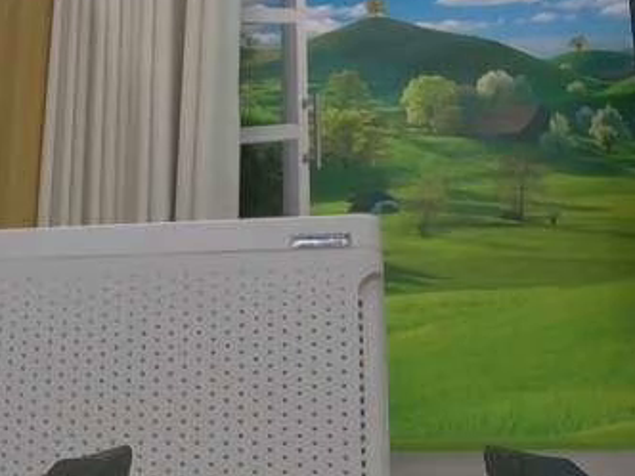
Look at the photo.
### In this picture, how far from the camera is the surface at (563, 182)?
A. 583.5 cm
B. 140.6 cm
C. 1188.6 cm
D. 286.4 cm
B

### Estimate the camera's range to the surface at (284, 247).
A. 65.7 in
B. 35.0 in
B

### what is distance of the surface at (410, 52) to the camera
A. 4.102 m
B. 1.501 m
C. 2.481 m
B

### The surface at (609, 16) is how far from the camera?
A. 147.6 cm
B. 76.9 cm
A

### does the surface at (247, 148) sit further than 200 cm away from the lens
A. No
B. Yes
A

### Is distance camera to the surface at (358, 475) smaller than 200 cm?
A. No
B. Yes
B

